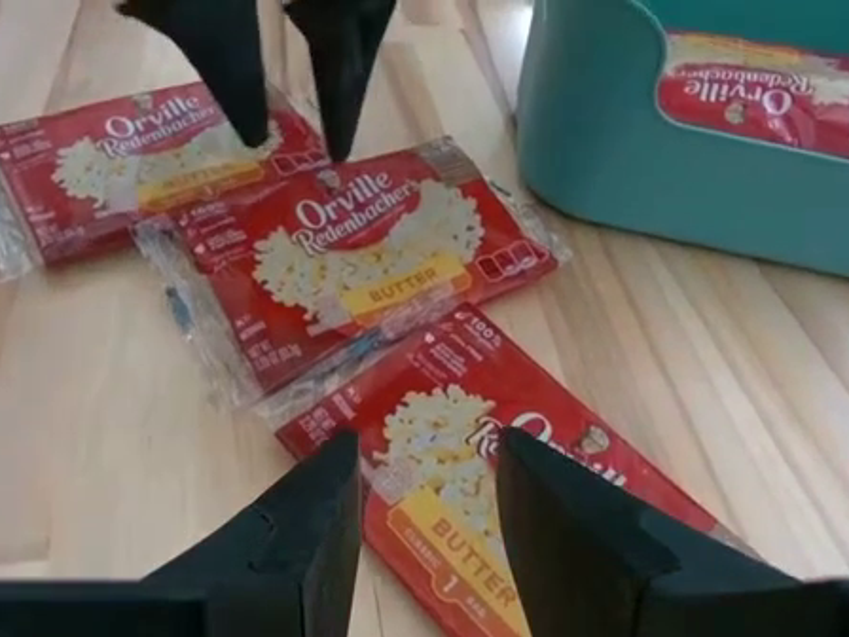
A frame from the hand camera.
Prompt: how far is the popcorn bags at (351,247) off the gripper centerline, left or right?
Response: Left: 2.4 cm

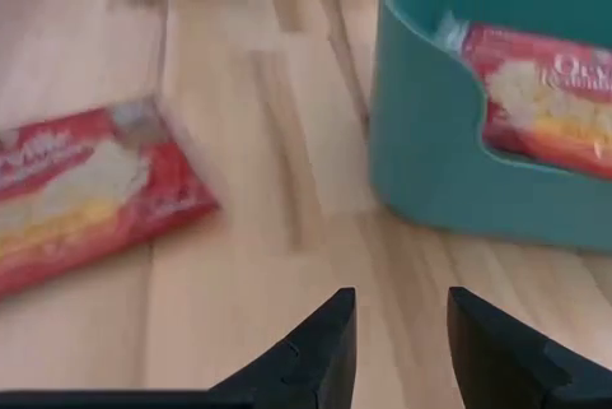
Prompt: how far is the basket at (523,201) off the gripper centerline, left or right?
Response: Right: 7.4 cm

